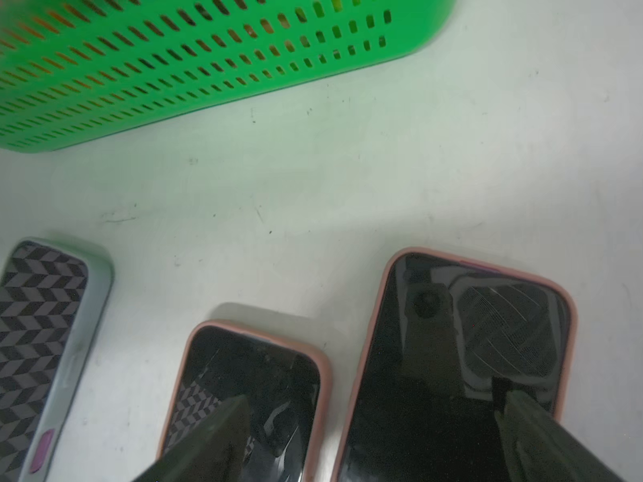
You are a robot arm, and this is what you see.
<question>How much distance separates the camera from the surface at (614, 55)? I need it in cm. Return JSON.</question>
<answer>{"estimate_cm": 11.1}</answer>
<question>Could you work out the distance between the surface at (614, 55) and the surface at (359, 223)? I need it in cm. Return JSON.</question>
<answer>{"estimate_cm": 13.3}</answer>
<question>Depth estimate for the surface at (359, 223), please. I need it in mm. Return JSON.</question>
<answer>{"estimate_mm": 133}</answer>
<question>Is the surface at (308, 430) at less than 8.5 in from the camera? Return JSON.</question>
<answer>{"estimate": true}</answer>
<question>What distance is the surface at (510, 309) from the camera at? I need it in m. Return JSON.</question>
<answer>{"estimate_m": 0.099}</answer>
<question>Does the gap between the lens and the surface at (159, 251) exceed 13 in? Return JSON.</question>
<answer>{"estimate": false}</answer>
